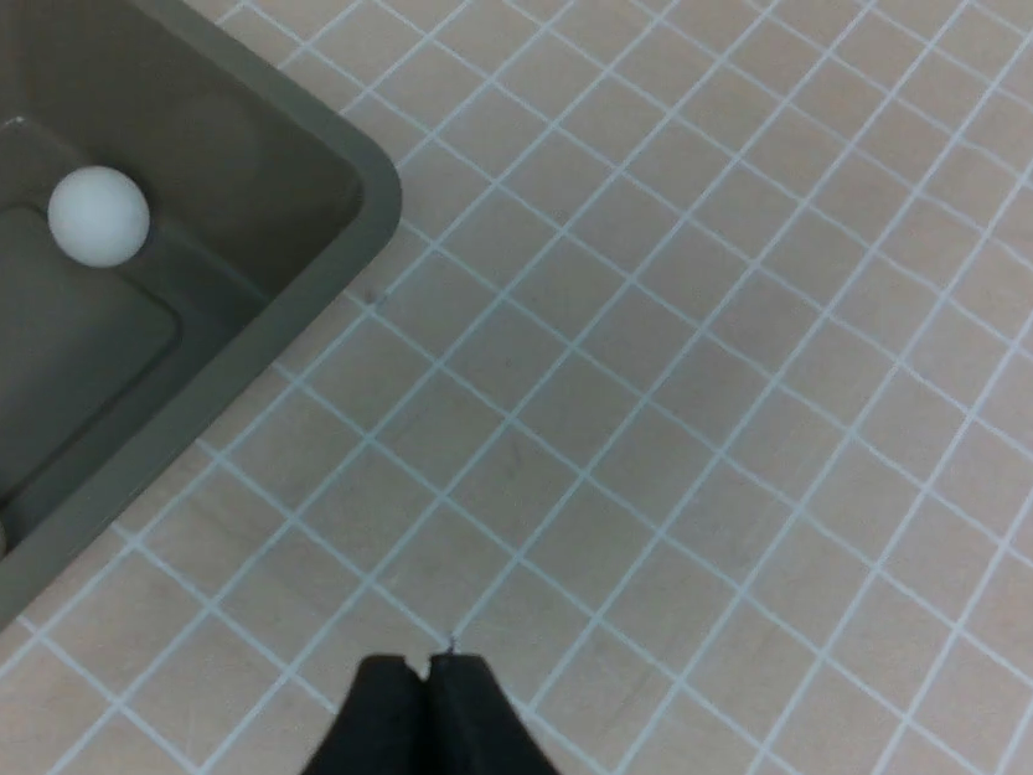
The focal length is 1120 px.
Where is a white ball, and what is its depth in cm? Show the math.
Position in the image: (98, 212)
Edge pixels: (48, 217), (149, 217)
Apparent size = 149 - 48 = 101 px
True size ≈ 4.0 cm
Distance = focal length × true size / apparent size = 1120 × 4.0 / 101 = 44.4 cm
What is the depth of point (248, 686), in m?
0.413
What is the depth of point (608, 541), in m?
0.457
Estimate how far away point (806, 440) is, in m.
0.490
